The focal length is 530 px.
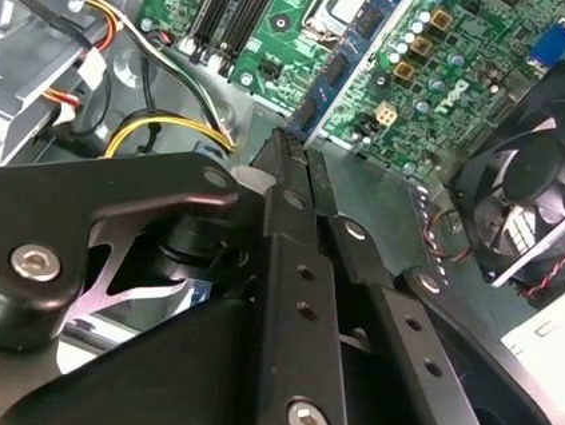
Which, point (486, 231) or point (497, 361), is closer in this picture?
point (497, 361)

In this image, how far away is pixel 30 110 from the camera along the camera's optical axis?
289 mm

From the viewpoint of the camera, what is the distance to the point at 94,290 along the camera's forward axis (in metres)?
0.096

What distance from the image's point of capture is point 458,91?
0.348 m

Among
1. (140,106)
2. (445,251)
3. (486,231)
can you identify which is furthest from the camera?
(140,106)

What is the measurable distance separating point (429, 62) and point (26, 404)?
324mm

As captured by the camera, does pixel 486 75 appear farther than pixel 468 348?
Yes

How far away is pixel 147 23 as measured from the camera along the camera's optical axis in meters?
0.327

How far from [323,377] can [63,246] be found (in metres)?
0.043

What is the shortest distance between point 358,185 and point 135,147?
0.168 meters

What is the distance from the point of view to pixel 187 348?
79 mm

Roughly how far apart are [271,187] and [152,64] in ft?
0.850

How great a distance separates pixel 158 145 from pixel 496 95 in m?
0.237

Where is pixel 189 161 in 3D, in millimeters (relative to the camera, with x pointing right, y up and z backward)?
(-21, 12, -118)

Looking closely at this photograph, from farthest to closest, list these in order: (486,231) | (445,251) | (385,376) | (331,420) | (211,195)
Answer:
(445,251), (486,231), (211,195), (385,376), (331,420)

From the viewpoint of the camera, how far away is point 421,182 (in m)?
0.391

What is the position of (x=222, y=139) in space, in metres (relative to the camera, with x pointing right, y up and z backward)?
(-0.041, 0.050, -0.357)

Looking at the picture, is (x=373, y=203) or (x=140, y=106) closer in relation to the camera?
(x=373, y=203)

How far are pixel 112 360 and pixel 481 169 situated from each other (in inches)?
10.92

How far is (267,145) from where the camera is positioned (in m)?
0.164

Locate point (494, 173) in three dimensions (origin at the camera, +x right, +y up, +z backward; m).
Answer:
(0.117, 0.022, -0.298)

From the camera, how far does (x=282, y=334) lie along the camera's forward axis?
78 millimetres

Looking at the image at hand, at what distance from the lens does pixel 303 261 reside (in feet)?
0.324
